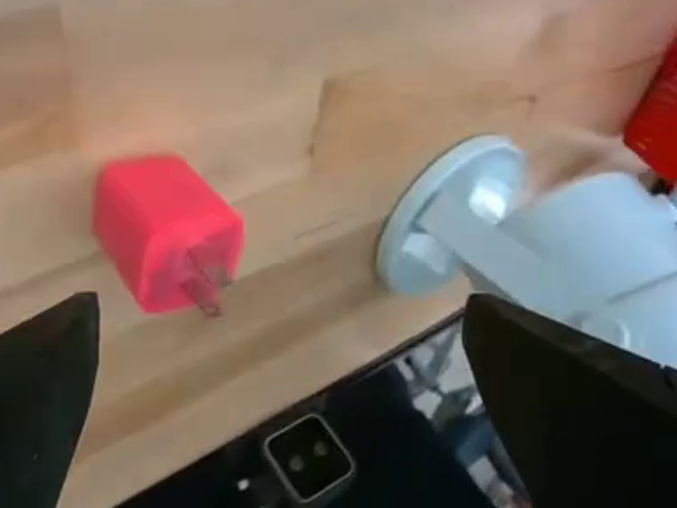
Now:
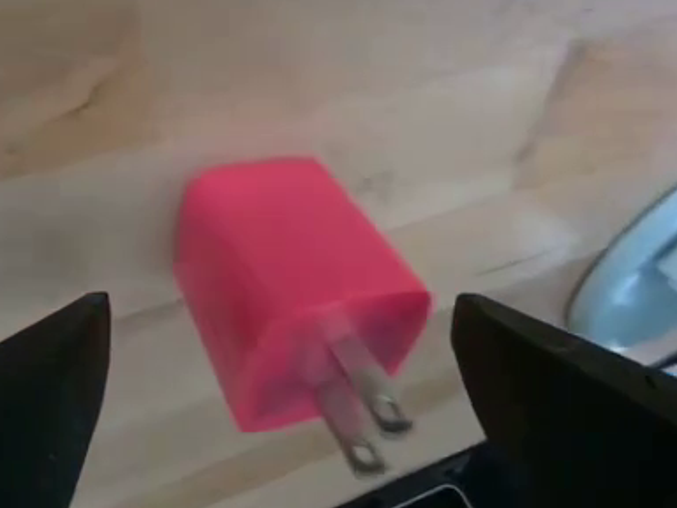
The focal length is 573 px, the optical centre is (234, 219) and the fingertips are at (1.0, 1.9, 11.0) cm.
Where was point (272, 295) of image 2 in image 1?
[153, 222]
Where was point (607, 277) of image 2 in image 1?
[393, 235]
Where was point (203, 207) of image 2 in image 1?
[111, 183]
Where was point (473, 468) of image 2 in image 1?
[331, 398]
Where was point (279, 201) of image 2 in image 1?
[156, 177]
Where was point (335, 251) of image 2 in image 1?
[187, 200]
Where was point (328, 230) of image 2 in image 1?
[184, 190]
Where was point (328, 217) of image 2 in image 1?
[184, 184]
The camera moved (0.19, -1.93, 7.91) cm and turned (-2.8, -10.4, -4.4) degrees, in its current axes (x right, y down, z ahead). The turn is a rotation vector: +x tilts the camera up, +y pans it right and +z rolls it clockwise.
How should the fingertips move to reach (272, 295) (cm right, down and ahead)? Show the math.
Match in image 1: (153, 222)
Lens distortion: small
Without the rotation = (153, 222) rotated by (2.8, 10.4, 4.4) degrees = (259, 192)
Disparity in y = 192 - 295 = -103 px
Pixels from centre = 192 - 219 = -27 px
Depth = (focal length * move down - pixels from centre * move ahead) / disparity = (573 * (-1.93) - (-27) * 7.91) / (-103) = (-1105.89 - (-213.57)) / (-103) = -892.32 / (-103) = 8.7 cm
Right of the camera = (x - centre x) * depth / focal length = (272 - 234) * 8.7 / 573 = 0.6 cm
Down from the camera = (y - centre y) * depth / focal length = (295 - 219) * 8.7 / 573 = 1.2 cm
From the fingertips = (right, down, depth) - fingertips = (0.6, 1.2, 8.7) - (1.0, 1.9, 11.0) = (-0.4, -0.7, -2.3) cm
Between the fingers? maybe
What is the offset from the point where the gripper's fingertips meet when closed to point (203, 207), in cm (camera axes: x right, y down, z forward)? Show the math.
Match in image 1: (111, 183)
Lens distortion: small
Without the rotation = (111, 183) rotated by (2.8, 10.4, 4.4) degrees = (221, 151)
Disparity in y = 151 - 207 = -56 px
Pixels from centre = 151 - 219 = -68 px
Depth = (focal length * move down - pixels from centre * move ahead) / disparity = (573 * (-1.93) - (-68) * 7.91) / (-56) = (-1105.89 - (-537.88)) / (-56) = -568.01 / (-56) = 10.1 cm
Right of the camera = (x - centre x) * depth / focal length = (203 - 234) * 10.1 / 573 = -0.5 cm
Down from the camera = (y - centre y) * depth / focal length = (207 - 219) * 10.1 / 573 = -0.2 cm
From the fingertips = (right, down, depth) - fingertips = (-0.5, -0.2, 10.1) - (1.0, 1.9, 11.0) = (-1.5, -2.1, -0.9) cm
Between the fingers? no
